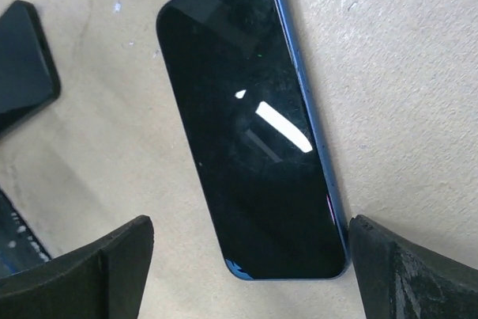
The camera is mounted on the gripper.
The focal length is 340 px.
sensor-to-phone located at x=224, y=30 distance: 16 centimeters
required lateral move for the phone: Left
